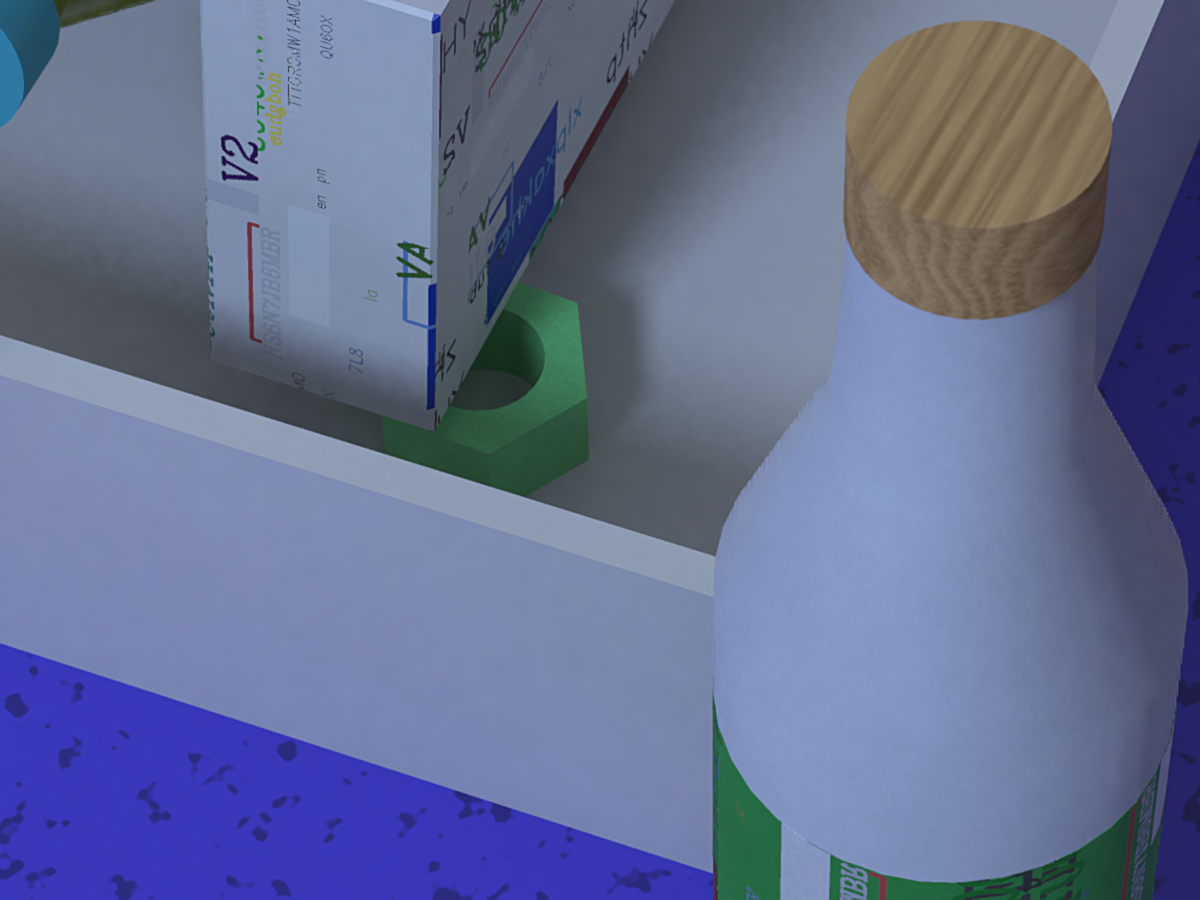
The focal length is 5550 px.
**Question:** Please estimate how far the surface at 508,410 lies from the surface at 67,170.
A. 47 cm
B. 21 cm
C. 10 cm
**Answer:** C.

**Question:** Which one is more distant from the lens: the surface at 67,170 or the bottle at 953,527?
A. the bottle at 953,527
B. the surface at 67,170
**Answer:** B.

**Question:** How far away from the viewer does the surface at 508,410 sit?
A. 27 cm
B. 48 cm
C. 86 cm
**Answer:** C.

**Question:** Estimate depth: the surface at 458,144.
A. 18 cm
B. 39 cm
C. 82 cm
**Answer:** C.

